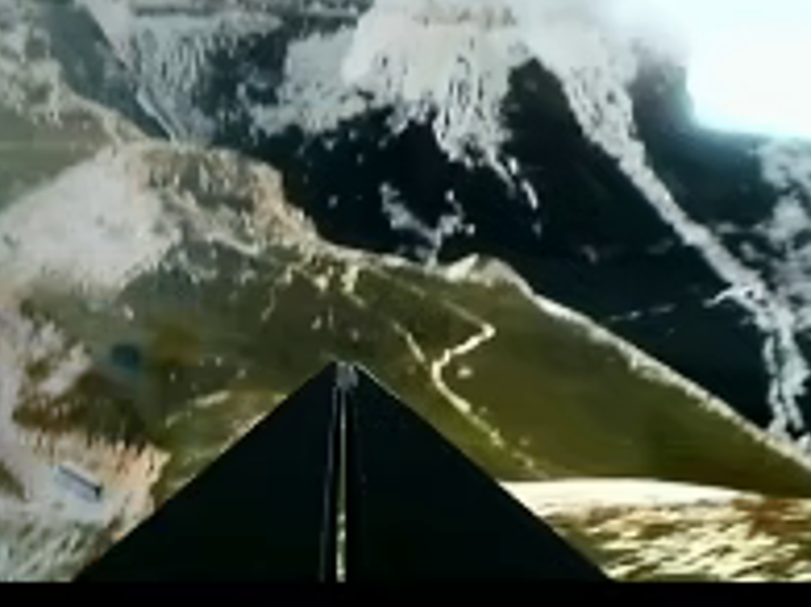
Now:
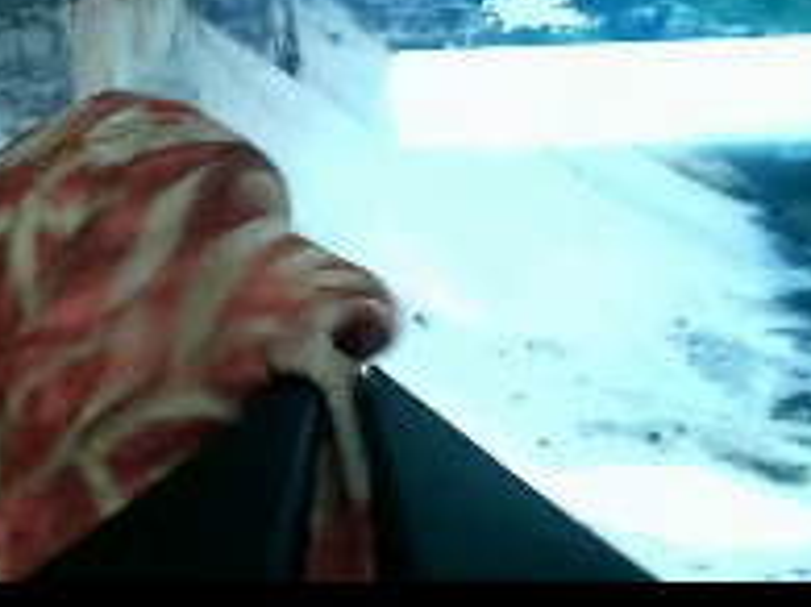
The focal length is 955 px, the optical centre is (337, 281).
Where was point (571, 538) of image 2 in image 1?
on the gripper
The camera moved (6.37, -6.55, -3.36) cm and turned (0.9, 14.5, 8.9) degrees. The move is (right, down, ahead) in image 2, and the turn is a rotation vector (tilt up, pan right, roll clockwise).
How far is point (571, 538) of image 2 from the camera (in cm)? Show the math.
Match in image 1: it moves with the camera, so can't triangulate
Depth by eye ≈ 14.7 cm
